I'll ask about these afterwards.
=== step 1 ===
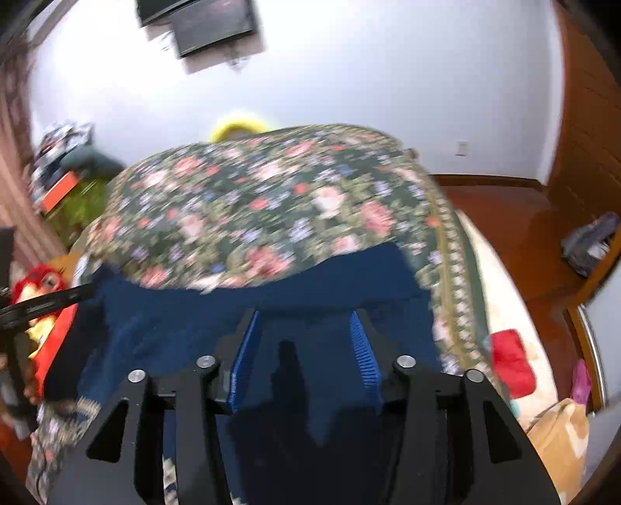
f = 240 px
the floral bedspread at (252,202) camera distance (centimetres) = 36.6
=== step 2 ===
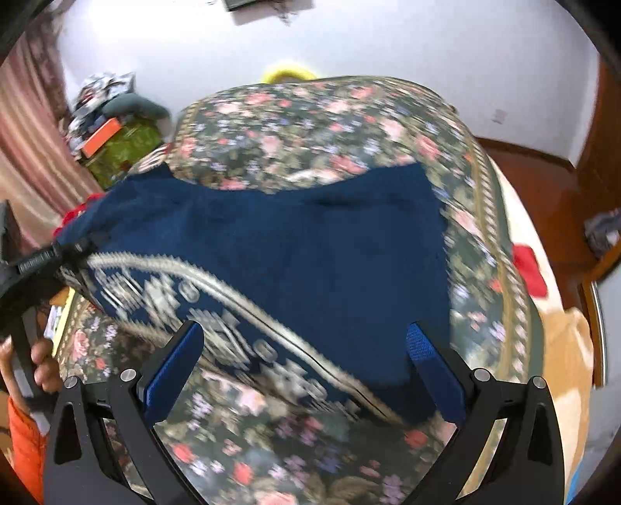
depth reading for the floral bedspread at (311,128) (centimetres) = 43.5
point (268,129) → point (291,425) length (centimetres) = 51.3
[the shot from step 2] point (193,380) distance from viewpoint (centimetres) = 21.8
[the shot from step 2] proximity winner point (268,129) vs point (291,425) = point (291,425)
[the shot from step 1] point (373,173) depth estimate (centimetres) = 36.3
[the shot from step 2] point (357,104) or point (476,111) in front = point (357,104)
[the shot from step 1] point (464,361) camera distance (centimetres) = 18.0
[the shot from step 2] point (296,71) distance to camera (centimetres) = 99.1
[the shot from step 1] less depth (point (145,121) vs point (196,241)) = point (196,241)
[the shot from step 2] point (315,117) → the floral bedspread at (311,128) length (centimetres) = 4.0
